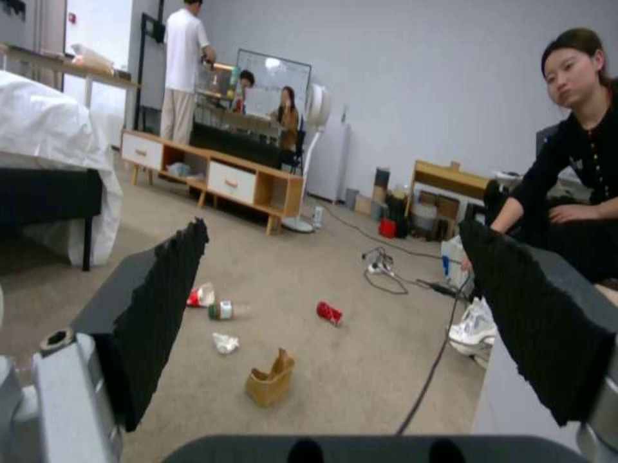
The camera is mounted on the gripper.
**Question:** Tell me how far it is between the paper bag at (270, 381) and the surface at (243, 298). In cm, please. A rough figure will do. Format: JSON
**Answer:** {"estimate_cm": 64}

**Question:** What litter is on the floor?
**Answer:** Cans, a bottle or jar, crumpled tissue, brown paper bag

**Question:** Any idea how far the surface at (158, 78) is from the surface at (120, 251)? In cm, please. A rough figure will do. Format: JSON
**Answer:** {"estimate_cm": 402}

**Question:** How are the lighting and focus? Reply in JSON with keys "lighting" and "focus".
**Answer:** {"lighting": "bright, even indoor light", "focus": "slightly soft"}

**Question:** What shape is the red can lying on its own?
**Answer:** Cylindrical

